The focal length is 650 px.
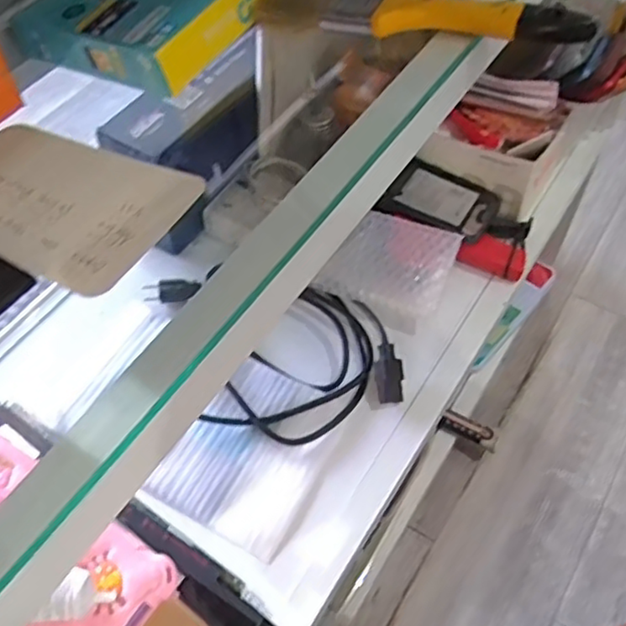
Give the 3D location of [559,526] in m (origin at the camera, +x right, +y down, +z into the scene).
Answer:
(0.305, 0.265, 0.826)

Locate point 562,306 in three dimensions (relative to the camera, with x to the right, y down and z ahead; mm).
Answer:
(370, -10, 986)

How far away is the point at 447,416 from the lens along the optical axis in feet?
2.794

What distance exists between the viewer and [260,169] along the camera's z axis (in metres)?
0.707

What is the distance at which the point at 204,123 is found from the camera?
0.633 m

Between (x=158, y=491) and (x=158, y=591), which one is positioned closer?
(x=158, y=591)

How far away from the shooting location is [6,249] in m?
0.320

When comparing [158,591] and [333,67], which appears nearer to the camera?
[158,591]

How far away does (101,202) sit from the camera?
0.333 meters

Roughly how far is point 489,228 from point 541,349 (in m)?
0.352

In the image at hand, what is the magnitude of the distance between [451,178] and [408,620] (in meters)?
0.500

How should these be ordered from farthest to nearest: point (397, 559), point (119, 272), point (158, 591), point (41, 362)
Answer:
point (397, 559)
point (41, 362)
point (158, 591)
point (119, 272)

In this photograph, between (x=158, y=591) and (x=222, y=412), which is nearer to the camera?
(x=158, y=591)

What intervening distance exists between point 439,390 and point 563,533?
358mm

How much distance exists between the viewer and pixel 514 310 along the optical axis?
93.5 centimetres

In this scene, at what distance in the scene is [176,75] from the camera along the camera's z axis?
0.381 meters

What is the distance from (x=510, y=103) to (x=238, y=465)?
43.2 centimetres

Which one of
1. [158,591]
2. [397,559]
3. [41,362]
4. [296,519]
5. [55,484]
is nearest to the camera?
[55,484]

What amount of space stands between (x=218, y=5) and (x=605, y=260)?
875mm

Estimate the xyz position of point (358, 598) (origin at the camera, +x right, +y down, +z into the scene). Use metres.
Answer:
(0.052, 0.328, 0.755)

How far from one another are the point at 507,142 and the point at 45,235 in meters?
0.479

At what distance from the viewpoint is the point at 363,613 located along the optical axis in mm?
757

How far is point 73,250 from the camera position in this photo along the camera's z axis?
31.4 cm
